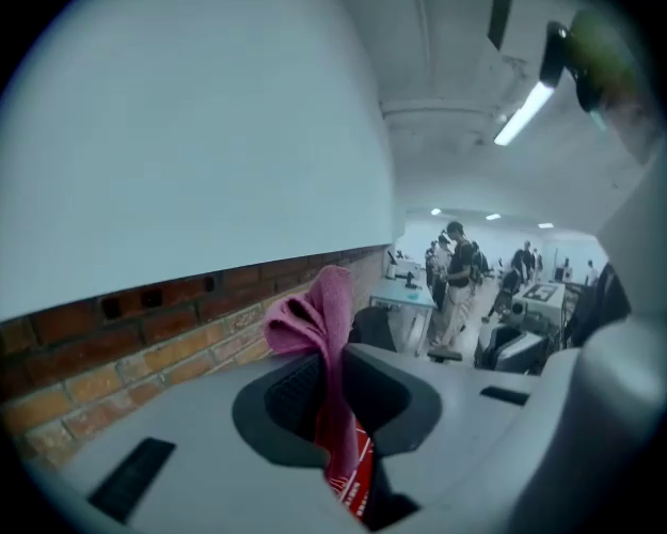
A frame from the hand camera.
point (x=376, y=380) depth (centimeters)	7
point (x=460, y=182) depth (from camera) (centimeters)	203
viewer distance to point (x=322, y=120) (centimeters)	36
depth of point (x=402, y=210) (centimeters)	278
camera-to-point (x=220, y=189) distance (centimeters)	17
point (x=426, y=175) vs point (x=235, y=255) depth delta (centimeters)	204
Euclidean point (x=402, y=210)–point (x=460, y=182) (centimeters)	110
